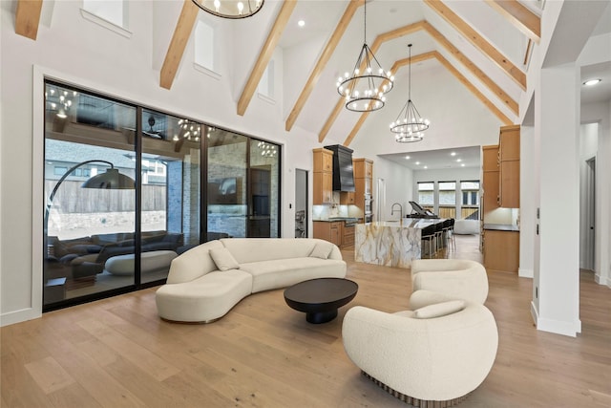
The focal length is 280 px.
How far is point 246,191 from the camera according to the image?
650 cm

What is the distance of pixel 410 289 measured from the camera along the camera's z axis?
14.7ft

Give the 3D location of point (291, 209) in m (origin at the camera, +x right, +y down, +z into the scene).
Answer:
(-0.39, 0.16, 7.78)

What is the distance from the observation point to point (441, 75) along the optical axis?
9.43 metres

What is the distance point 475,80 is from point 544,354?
765 centimetres

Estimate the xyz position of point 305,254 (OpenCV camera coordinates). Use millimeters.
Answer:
(-9, 928, 5074)

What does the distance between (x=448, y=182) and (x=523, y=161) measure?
404 inches

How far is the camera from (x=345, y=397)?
199 cm

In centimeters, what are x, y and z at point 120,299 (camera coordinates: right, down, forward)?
(-269, 139, 402)

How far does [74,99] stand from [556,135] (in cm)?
608

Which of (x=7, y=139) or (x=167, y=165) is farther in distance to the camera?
(x=167, y=165)

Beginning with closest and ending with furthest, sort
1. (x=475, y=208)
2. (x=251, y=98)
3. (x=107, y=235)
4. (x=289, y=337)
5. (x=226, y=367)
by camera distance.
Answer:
(x=226, y=367) < (x=289, y=337) < (x=107, y=235) < (x=251, y=98) < (x=475, y=208)

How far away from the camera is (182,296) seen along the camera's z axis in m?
3.15

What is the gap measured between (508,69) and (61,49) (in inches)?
270

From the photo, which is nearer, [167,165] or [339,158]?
[167,165]

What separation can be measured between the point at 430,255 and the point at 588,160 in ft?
12.1

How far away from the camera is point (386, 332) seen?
1.86 meters

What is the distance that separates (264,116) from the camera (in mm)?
6945

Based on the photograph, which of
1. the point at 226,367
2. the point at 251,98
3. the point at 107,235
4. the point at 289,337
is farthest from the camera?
the point at 251,98

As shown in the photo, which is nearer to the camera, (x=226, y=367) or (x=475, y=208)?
(x=226, y=367)

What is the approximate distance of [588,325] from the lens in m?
3.20

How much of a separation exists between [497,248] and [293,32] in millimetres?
6707

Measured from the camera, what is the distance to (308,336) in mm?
2908
